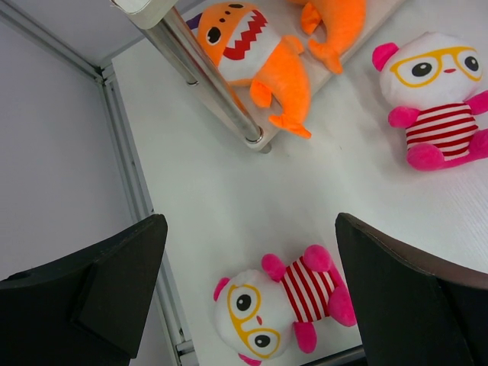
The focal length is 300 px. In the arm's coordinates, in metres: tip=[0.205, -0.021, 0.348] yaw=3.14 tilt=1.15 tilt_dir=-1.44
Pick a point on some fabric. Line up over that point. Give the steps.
Fabric: at (309, 289)
Where the gripper would land: (312, 247)
Error right in the image ≈ -0.008 m
Error up in the image ≈ -0.054 m
Image right, in the arm's axes = (cos(yaw), sin(yaw)) = (cos(3.14), sin(3.14)) = (-1.000, 0.002)
Image up, in the arm's axes = (-sin(yaw), cos(yaw)) = (-0.002, -1.000)
Move = error right × image right + error up × image up = -0.008 × (-1.000, 0.002) + (-0.054) × (-0.002, -1.000) = (0.008, 0.054) m
Goal = tip + move = (0.205, -0.021) + (0.008, 0.054) = (0.213, 0.033) m
Distance to move = √(0.008² + 0.054²) = 0.055 m
Lined up before moving (within 0.02 m)? 0.055 ≥ 0.02, so no
